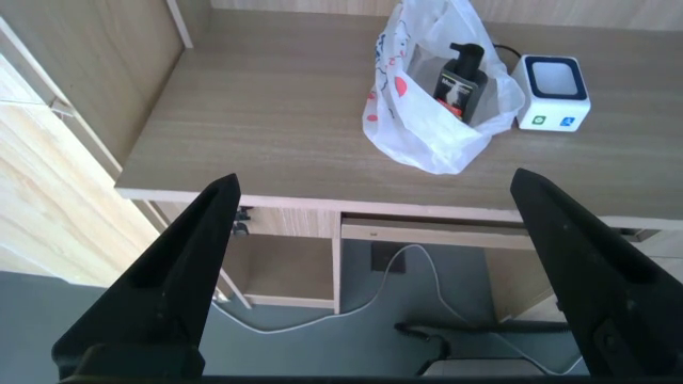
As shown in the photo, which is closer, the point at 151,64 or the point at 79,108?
the point at 79,108

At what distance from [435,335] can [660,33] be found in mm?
876

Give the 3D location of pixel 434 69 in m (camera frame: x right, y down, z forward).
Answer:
(0.169, -0.228, 0.620)

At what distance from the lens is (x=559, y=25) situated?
2.370ft

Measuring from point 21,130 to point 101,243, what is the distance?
36.7 cm

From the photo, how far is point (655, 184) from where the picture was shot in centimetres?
51.0

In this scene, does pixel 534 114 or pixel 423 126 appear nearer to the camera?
pixel 423 126

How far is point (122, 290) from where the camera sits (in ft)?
0.260

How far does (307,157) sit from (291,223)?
11.3 cm

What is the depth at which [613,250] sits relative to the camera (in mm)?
88

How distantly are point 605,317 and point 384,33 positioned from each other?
1.789 ft

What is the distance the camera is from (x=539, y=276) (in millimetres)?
842

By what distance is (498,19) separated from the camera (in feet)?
2.352

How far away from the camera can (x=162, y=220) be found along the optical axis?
2.158 ft

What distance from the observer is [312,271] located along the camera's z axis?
103.0cm

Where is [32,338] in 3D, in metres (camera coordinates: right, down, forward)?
(-0.921, 0.418, 1.077)

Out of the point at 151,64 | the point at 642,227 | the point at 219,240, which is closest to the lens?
the point at 219,240
